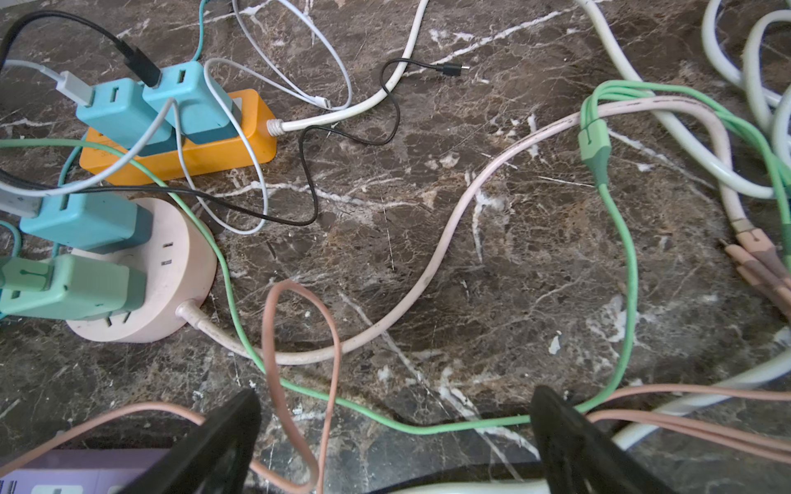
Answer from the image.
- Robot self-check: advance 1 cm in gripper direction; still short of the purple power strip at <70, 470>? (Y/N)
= Y
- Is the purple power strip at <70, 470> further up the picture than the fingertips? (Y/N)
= N
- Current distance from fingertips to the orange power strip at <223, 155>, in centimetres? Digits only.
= 23.3
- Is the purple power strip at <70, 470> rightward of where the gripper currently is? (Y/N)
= N
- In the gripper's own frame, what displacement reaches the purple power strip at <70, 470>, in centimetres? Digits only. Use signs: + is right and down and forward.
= (-19.0, 9.7, 2.9)
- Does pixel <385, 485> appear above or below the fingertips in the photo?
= below
